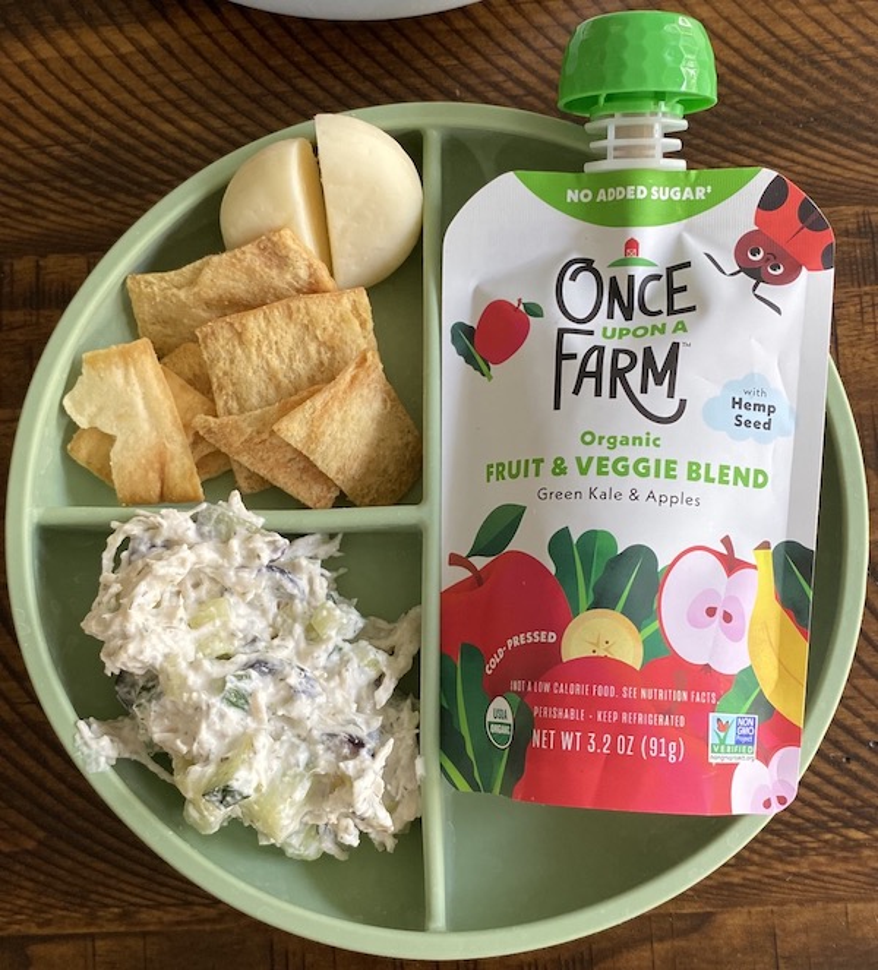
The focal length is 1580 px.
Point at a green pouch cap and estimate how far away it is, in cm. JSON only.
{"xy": [638, 66], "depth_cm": 31.0}
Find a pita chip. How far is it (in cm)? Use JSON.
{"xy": [223, 287], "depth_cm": 33.7}
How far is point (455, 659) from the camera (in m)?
0.33
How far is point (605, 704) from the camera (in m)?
0.32
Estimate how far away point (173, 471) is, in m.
0.33
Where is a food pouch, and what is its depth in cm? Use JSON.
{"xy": [634, 457], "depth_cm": 32.2}
